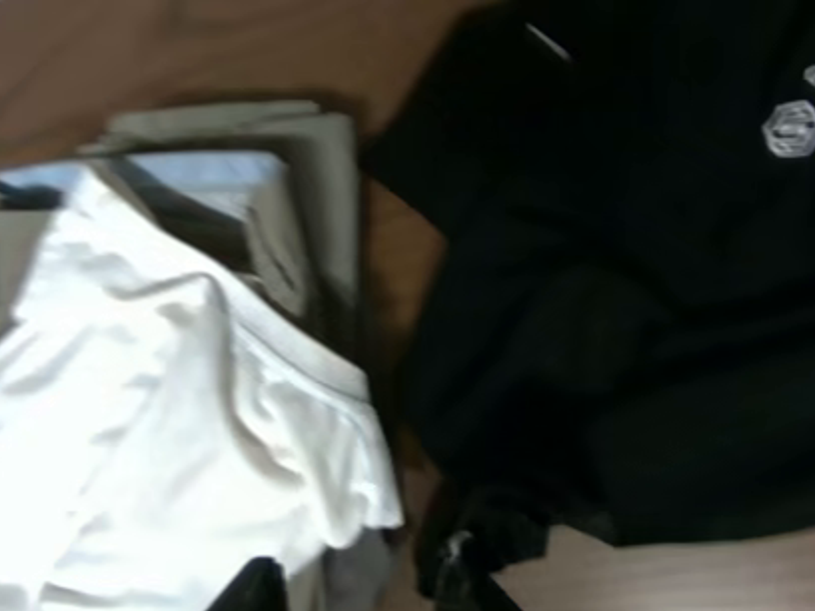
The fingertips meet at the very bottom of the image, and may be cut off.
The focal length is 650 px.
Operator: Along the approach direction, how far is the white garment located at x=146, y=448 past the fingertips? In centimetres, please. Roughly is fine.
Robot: Estimated 18 cm.
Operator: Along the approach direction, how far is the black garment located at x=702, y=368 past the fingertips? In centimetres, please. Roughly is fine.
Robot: Estimated 20 cm.
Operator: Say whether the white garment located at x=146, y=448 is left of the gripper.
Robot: yes
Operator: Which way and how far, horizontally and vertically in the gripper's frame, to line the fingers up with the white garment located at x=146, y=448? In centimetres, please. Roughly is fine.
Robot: It's 10 cm to the left and 9 cm down in the gripper's frame.
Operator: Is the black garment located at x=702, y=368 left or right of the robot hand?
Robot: The answer is right.
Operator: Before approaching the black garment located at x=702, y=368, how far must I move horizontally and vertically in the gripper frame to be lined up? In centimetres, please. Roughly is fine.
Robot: Aligning the claw with the black garment located at x=702, y=368 in the gripper's frame takes 16 cm to the right and 6 cm down.
